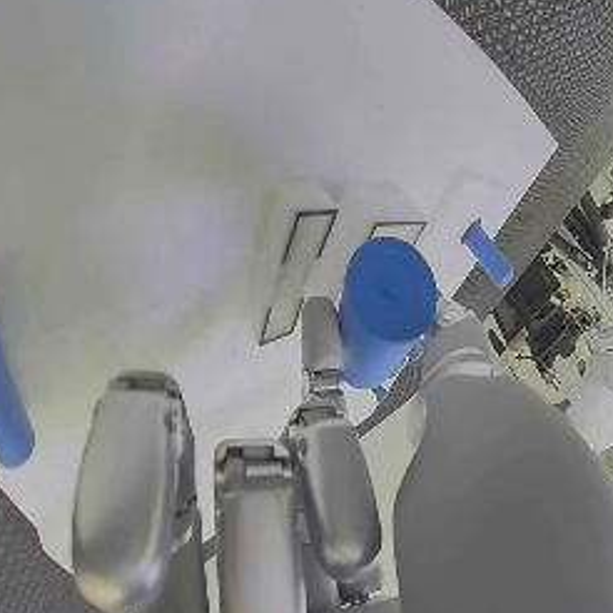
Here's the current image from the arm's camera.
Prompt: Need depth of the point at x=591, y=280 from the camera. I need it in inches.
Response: It's 23.1 in away.

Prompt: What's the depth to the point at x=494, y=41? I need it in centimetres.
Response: Estimated at 13.0 cm.

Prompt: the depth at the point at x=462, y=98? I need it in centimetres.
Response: Depth: 14.5 cm.

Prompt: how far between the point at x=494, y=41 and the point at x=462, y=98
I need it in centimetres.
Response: My estimate is 2.9 cm.

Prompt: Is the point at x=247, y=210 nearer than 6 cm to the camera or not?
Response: no

